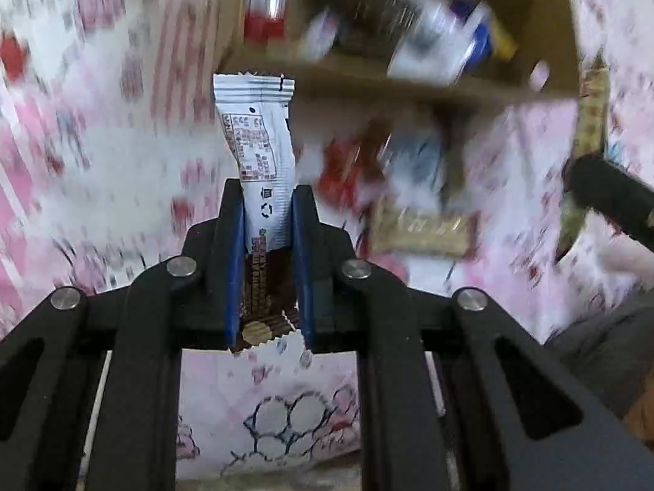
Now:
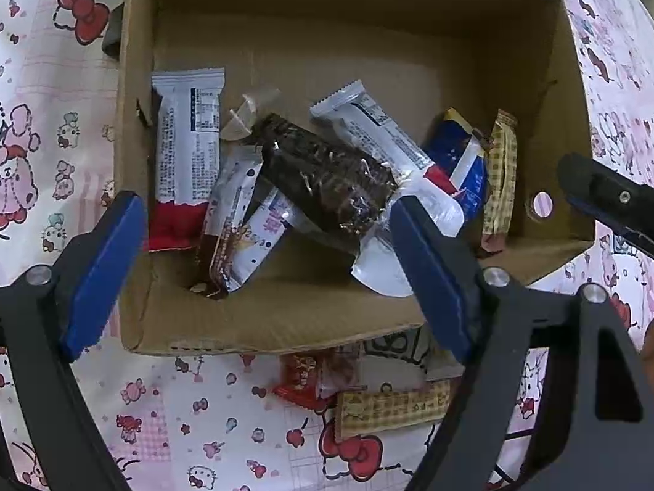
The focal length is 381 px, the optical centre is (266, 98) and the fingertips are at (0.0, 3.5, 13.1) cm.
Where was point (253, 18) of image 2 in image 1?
out of view
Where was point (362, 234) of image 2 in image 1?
[397, 38]
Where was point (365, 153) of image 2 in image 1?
out of view
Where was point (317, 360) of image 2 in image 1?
[356, 160]
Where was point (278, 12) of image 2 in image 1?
out of view
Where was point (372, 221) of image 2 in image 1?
[404, 30]
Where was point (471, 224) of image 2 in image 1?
[476, 62]
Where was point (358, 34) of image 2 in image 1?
out of view
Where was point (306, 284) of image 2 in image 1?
[355, 56]
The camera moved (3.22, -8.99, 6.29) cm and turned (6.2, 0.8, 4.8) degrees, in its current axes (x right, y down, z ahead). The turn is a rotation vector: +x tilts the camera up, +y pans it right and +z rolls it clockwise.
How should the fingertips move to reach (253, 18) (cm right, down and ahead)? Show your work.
In image 1: out of view, so can't triangulate
Depth by eye ≈ 25.3 cm
Right of the camera = (x − centre x) × depth / focal length = (253 − 266) × 25.3 / 381 = -0.9 cm
Down from the camera = (y − centre y) × depth / focal length = (18 − 98) × 25.3 / 381 = -5.3 cm
Offset = (right, down, depth) − fingertips = (-0.9, -5.3, 25.3) − (0.0, 3.5, 13.1) = (-0.9, -8.8, 12.2) cm
Between the fingers? no
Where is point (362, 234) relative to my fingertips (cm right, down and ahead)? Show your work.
In image 1: (397, 38)
Lens distortion: too large to triangulate
Depth by eye ≈ 18.6 cm
Right of the camera ≈ 5.1 cm
Down from the camera ≈ 7.1 cm
Offset = (right, down, depth) − fingertips = (5.1, 7.1, 18.6) − (0.0, 3.5, 13.1) = (5.1, 3.6, 5.5) cm
Between the fingers? no
